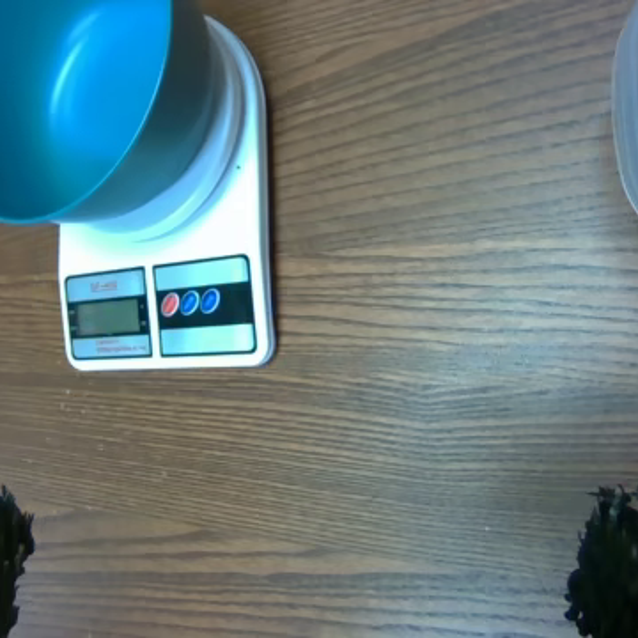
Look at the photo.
Q1. To get the display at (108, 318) out of the picture by the longest sideways route, do I slide it left or right?
A1. right

Q2. If the scale at (163, 266) were knocked straight sideways toward the closer of the photo's left and right edges, which edge would it head for, right or left?
A2. left

